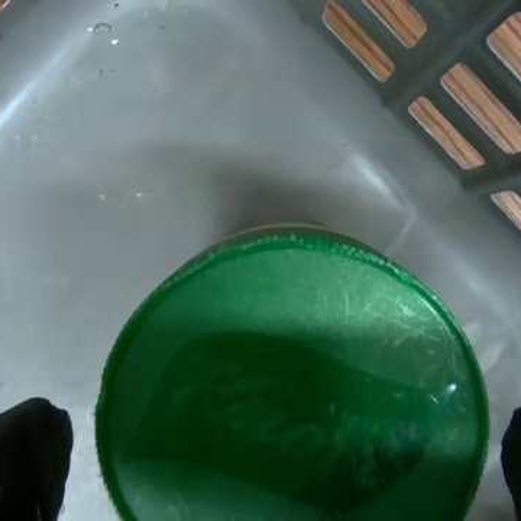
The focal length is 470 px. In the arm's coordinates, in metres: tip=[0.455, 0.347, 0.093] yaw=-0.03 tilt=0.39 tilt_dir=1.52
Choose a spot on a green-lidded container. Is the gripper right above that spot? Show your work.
Green-lidded container: pixel (291, 404)
Spot straight below the gripper: (277, 427)
Error right in the image ≈ 0.003 m
Error up in the image ≈ 0.012 m
Image right, in the arm's axes = (cos(yaw), sin(yaw)) = (cos(-0.03), sin(-0.03)) = (1.000, -0.030)
Image up, in the arm's axes = (-sin(yaw), cos(yaw)) = (0.030, 1.000)
Move = error right * image right + error up * image up = 0.003 * (1.000, -0.030) + 0.012 * (0.030, 1.000) = (0.003, 0.012) m
New position = tip + move = (0.455, 0.347) + (0.003, 0.012) = (0.458, 0.359) m
Distance to move = sqrt(0.003^2 + 0.012^2) = 0.012 m
Lined up (within 0.02 m)? 0.012 < 0.02, so yes
